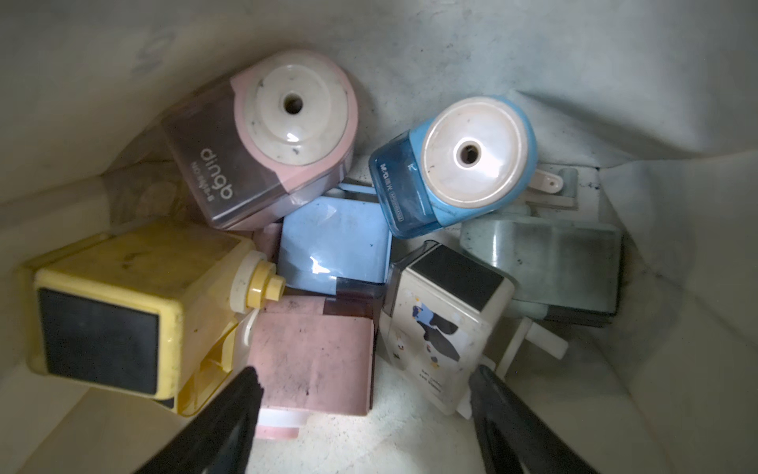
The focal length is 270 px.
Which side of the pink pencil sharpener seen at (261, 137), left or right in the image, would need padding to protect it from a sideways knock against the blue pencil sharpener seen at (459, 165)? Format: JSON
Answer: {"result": "right"}
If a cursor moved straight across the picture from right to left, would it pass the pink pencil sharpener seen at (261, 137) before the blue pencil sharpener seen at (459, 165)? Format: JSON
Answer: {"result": "no"}
